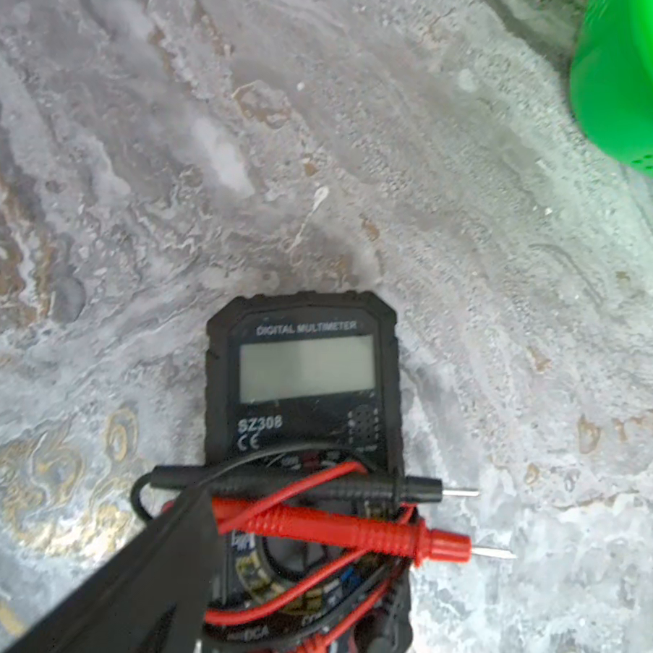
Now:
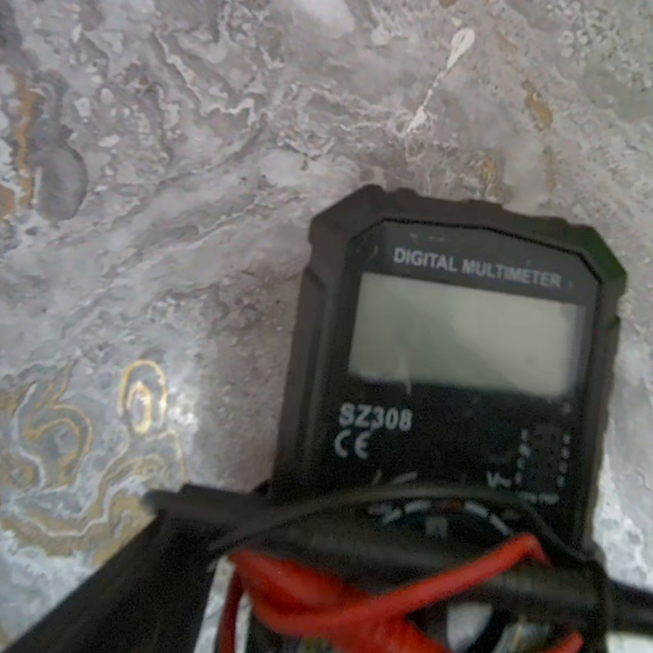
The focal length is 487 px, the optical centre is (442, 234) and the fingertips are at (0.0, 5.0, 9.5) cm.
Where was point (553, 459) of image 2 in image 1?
[370, 425]
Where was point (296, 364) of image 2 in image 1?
[209, 404]
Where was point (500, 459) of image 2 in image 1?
[338, 431]
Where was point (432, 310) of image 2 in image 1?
[284, 357]
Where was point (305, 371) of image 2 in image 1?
[214, 407]
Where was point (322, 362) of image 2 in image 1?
[223, 400]
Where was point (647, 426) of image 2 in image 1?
[458, 417]
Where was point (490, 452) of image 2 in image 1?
[331, 429]
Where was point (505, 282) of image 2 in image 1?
[323, 332]
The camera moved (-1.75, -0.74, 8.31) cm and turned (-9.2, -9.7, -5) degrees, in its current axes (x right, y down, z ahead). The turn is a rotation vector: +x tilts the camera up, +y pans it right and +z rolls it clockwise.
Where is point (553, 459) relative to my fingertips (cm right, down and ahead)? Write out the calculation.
Match in image 1: (370, 425)
Lens distortion: small
With the camera's turn undone = (370, 425) rotated by (9.2, 9.7, 5) degrees = (442, 335)
Disparity in y = 335 - 459 = -124 px
Pixels from centre = 335 - 234 = 101 px
Depth = (focal length × move down - pixels from centre × move ahead) / disparity = (487 × (-0.74) - 101 × 8.31) / (-124) = (-360.38 - 839.31) / (-124) = -1199.69 / (-124) = 9.7 cm
Right of the camera ≈ 2.2 cm
Down from the camera ≈ 4.2 cm
From the fingertips = (right, down, depth) - fingertips = (2.2, 4.2, 9.7) - (0.0, 5.0, 9.5) = (2.2, -0.8, 0.2) cm
Is that point where the fingertips would close? maybe
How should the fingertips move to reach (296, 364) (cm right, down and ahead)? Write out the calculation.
Match in image 1: (209, 404)
Lens distortion: small, but non-square pixels can throw off triangulation
Depth ≈ 8.7 cm
Right of the camera = (x - centre x) × depth / focal length = (296 - 442) × 8.7 / 487 = -2.6 cm
Down from the camera = (y - centre y) × depth / focal length = (364 - 234) × 8.7 / 487 = 2.3 cm
From the fingertips = (right, down, depth) - fingertips = (-2.6, 2.3, 8.7) - (0.0, 5.0, 9.5) = (-2.6, -2.7, -0.8) cm
Is that point where the fingertips would close? no
